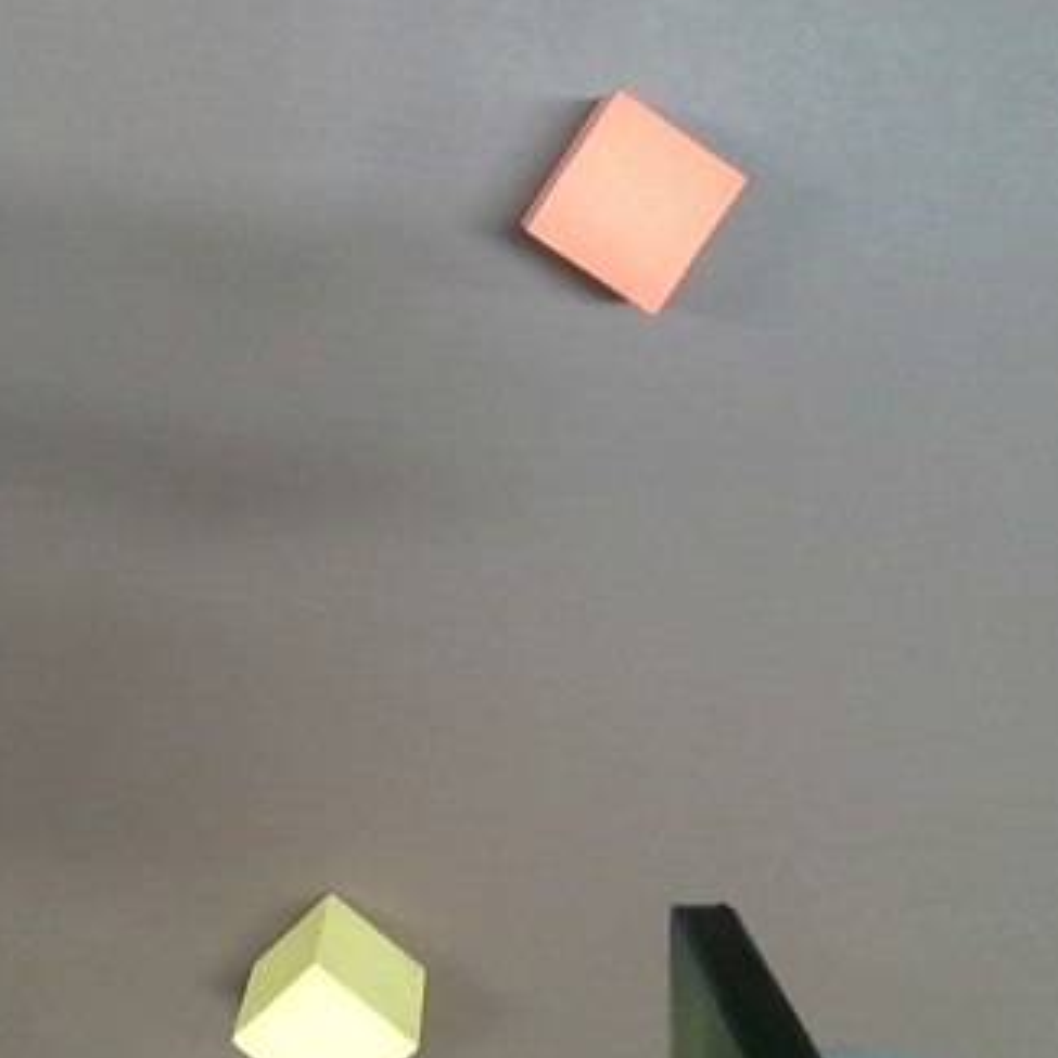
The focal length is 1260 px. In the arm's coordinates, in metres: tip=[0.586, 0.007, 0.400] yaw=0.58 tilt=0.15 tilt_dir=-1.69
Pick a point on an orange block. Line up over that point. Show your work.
Orange block: at (633, 196)
Where the gripper would land: (440, 396)
Offset right in the picture: about 0.076 m
Offset up in the picture: about 0.087 m
Picture right, in the arm's axes = (cos(yaw), sin(yaw)) = (cos(0.58), sin(0.58)) = (0.836, 0.548)
Picture up, in the arm's axes = (-sin(yaw), cos(yaw)) = (-0.548, 0.836)
Move = offset right * picture right + offset up * picture up = 0.076 * (0.836, 0.548) + 0.087 * (-0.548, 0.836) = (0.016, 0.114) m
New position = tip + move = (0.586, 0.007) + (0.016, 0.114) = (0.602, 0.121) m
Length of the move = sqrt(0.016^2 + 0.114^2) = 0.115 m
Lined up to begin with (within 0.02 m)? 0.115 >= 0.02, so no
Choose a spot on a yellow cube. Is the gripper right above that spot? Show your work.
Yellow cube: at (330, 1010)
Where the gripper would land: (440, 396)
Offset right in the picture: about -0.047 m
Offset up in the picture: about -0.271 m
Picture right, in the arm's axes = (cos(yaw), sin(yaw)) = (cos(0.58), sin(0.58)) = (0.836, 0.548)
Picture up, in the arm's axes = (-sin(yaw), cos(yaw)) = (-0.548, 0.836)
Move = offset right * picture right + offset up * picture up = -0.047 * (0.836, 0.548) + (-0.271) * (-0.548, 0.836) = (0.109, -0.252) m
New position = tip + move = (0.586, 0.007) + (0.109, -0.252) = (0.695, -0.245) m
Length of the move = sqrt(0.109^2 + (-0.252)^2) = 0.275 m
Lined up (within 0.02 m)? 0.275 >= 0.02, so no
